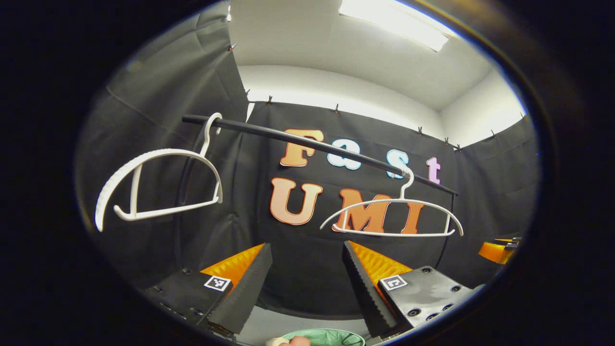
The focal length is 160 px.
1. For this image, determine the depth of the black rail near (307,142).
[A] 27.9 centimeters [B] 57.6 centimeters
A
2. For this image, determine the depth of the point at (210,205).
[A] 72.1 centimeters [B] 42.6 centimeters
A
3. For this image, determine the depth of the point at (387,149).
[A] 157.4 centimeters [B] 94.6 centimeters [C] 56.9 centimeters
B
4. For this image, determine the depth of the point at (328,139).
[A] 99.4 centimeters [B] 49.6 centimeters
A
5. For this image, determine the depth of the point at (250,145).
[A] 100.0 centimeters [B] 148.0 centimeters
A
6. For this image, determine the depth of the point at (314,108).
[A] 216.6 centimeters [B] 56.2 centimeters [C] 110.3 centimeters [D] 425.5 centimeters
C
